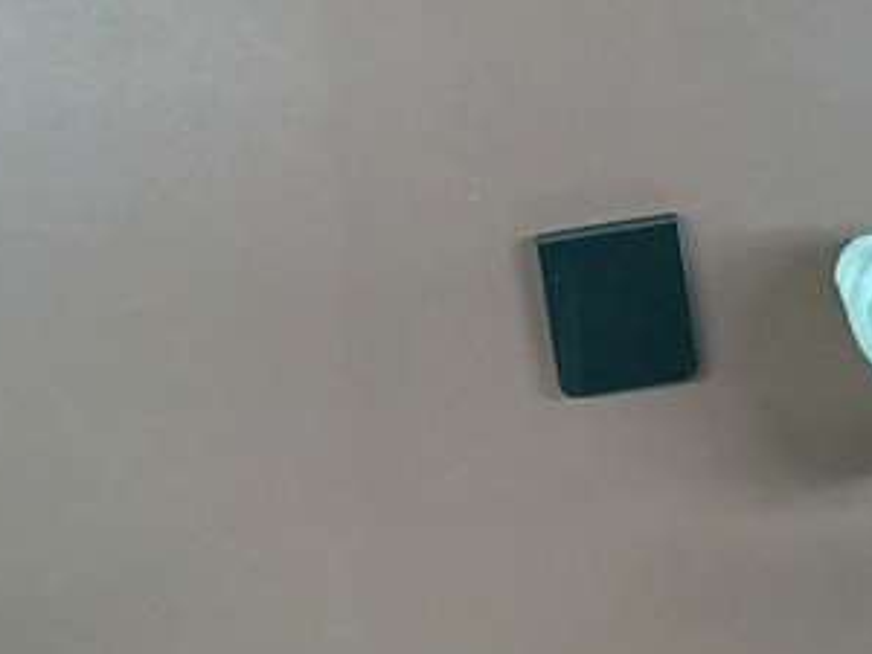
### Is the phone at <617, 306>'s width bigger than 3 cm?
Yes.

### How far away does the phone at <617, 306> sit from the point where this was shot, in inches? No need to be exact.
About 22 in.

